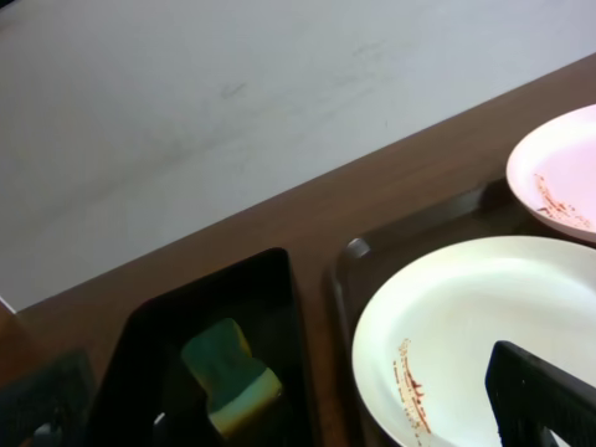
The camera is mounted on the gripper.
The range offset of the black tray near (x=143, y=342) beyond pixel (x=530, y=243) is 10.5 centimeters.
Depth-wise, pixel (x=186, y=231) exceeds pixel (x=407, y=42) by 9.8 centimeters.
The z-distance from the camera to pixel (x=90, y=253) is 65.3 centimeters.
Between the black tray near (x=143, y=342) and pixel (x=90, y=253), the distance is 31.1 centimeters.
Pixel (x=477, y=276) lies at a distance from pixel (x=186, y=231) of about 46.5 centimeters.
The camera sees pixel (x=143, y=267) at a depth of 62.2 centimeters.
